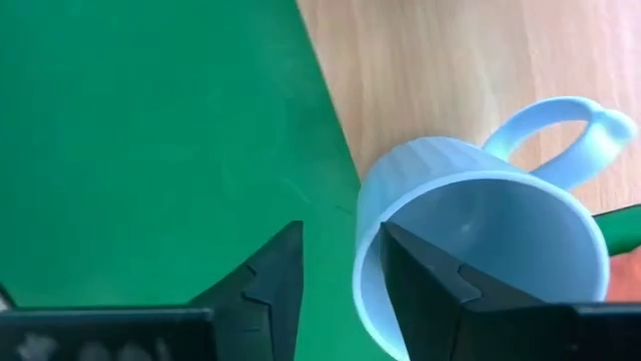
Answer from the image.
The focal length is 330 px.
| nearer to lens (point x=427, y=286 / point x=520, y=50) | point x=427, y=286 |
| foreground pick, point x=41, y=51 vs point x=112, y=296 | point x=41, y=51 |
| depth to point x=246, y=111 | 244 mm |
